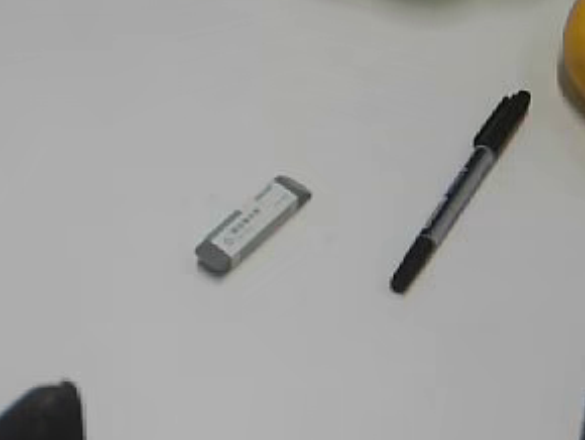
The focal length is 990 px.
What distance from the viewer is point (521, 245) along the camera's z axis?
0.44m

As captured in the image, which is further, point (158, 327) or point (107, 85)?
point (107, 85)

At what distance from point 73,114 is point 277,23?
4.82 inches

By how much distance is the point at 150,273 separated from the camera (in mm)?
421

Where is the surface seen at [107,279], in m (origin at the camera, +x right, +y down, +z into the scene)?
(-0.077, 0.025, 0.419)

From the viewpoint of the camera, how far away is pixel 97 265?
423 mm

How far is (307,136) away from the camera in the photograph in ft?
1.57

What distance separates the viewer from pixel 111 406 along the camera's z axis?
38.1 centimetres

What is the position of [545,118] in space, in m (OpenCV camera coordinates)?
(0.127, -0.051, 0.494)

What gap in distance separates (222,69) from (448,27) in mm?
128

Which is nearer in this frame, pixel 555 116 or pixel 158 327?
pixel 158 327

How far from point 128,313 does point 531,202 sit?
19.0 cm

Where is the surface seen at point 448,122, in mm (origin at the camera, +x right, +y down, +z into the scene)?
(77, -49, 489)

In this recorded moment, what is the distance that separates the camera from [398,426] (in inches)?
15.01

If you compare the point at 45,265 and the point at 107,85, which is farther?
the point at 107,85

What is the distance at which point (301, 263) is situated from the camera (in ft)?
1.41

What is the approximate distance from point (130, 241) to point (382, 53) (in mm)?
175

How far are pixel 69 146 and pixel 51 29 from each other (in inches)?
3.37

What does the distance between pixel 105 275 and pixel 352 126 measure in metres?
0.14

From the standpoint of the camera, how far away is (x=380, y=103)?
1.622 ft

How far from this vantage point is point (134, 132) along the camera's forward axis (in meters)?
0.47
